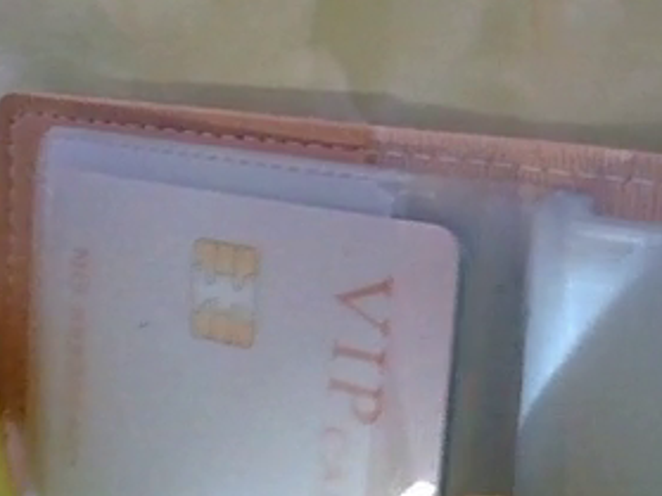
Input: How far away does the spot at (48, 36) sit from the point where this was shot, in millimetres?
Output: About 128 millimetres.
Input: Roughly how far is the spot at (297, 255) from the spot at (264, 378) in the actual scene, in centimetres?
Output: It's about 1.5 centimetres.
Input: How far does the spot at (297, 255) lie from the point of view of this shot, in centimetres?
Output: The depth is 10.1 centimetres.
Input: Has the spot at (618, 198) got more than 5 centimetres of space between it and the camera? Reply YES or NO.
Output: YES
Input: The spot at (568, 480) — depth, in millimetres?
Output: 92 millimetres.
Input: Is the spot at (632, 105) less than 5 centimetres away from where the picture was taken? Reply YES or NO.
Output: NO
